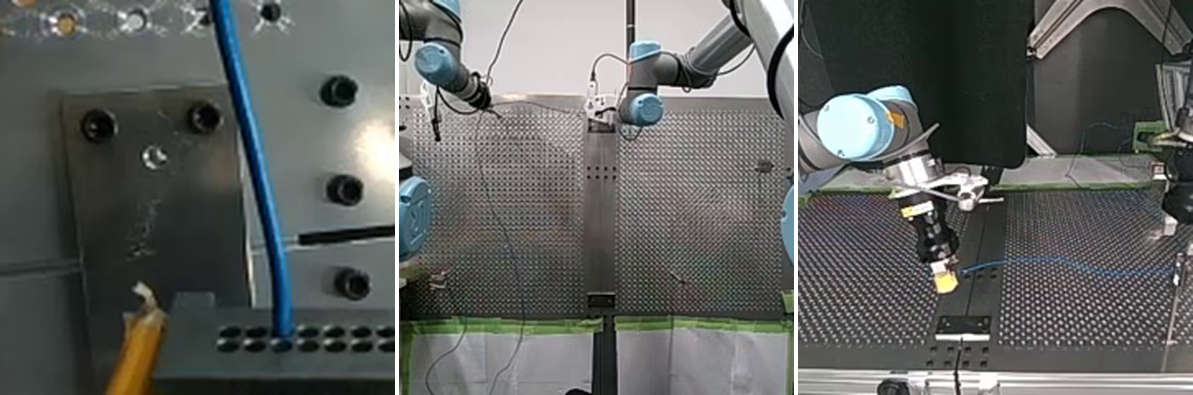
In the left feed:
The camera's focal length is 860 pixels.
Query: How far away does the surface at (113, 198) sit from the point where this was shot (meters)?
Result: The camera is 0.255 meters from the surface at (113, 198).
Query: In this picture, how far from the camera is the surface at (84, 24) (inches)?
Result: Somewhere near 10.0 inches.
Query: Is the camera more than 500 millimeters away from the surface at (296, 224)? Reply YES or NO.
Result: NO
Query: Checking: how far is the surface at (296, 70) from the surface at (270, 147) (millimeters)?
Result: They're about 25 millimeters apart.
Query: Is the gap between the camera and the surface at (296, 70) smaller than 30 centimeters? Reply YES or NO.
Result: YES
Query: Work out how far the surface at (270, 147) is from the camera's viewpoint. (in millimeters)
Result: 262 millimeters, roughly.
